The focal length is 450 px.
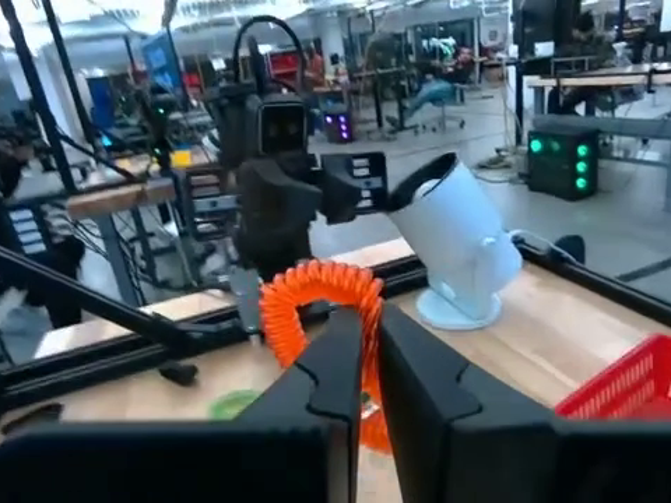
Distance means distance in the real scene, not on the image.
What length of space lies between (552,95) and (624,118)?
648 millimetres

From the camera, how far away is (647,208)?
2918 millimetres

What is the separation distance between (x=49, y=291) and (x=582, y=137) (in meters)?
3.424

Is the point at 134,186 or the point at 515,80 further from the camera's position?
the point at 515,80

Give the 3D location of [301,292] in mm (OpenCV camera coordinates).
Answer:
(-9, 11, 120)

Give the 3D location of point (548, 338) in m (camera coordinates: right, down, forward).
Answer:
(0.234, 0.096, 0.502)

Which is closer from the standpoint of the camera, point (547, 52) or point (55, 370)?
point (55, 370)

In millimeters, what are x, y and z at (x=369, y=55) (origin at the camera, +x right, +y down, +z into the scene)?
(372, -2147, 4953)

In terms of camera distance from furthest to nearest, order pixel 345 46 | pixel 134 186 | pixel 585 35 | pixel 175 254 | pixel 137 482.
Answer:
1. pixel 345 46
2. pixel 585 35
3. pixel 175 254
4. pixel 134 186
5. pixel 137 482

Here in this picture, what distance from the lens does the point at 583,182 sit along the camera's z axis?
10.616 ft

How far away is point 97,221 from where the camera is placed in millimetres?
1694

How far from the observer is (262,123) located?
1.284 ft

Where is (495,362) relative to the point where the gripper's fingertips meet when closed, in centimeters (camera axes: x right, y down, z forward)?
(15.8, 9.8, 36.7)

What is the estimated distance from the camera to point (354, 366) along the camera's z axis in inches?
2.90

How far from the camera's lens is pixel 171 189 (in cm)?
168.5

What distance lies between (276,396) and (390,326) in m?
0.034

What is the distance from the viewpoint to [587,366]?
451 millimetres

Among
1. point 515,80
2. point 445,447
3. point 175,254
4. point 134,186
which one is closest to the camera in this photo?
point 445,447

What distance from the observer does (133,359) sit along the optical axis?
0.552 meters

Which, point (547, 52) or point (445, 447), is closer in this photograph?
point (445, 447)

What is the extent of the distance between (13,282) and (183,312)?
0.232 metres

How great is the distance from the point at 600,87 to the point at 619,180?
71.2 centimetres

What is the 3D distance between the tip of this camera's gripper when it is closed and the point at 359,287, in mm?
10

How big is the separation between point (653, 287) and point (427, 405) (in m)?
2.480

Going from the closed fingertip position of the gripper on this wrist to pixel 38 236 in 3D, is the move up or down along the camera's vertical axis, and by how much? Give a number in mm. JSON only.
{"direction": "up", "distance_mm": 74}

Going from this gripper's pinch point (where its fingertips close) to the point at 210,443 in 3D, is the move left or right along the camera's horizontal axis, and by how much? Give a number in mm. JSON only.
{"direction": "left", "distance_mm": 18}

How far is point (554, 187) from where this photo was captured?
338.9cm
